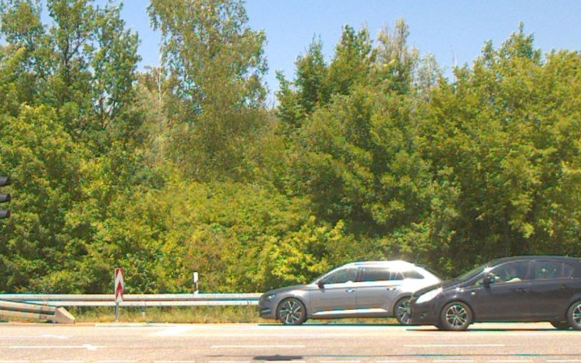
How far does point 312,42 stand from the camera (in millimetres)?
37965

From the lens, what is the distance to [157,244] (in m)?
34.3

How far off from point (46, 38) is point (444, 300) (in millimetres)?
23983

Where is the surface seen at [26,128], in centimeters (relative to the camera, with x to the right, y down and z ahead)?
(-845, -164, 3632)

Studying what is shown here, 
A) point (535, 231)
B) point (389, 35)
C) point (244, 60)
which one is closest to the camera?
point (535, 231)

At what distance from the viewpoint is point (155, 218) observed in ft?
117

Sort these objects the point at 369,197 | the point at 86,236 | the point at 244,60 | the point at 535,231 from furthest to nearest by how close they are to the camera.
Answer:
the point at 244,60, the point at 535,231, the point at 86,236, the point at 369,197

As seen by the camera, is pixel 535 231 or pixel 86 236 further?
pixel 535 231

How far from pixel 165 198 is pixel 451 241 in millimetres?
9678

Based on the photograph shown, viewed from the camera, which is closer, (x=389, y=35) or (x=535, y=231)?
(x=535, y=231)

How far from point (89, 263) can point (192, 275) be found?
3.25 metres

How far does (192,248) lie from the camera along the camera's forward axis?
3483 centimetres

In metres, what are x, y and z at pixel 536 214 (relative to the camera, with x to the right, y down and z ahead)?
(7.22, 0.93, 34.24)

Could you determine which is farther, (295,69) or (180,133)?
(180,133)

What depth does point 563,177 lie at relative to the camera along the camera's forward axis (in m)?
34.3

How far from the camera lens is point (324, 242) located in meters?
33.1

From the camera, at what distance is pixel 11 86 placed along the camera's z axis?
40594mm

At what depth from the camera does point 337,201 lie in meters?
33.5

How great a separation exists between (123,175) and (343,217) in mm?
7177

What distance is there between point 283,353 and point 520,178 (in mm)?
18353

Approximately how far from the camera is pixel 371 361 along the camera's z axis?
45.7 ft

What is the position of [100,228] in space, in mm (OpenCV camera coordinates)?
(-6018, 1405, 36012)

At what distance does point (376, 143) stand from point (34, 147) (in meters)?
10.8
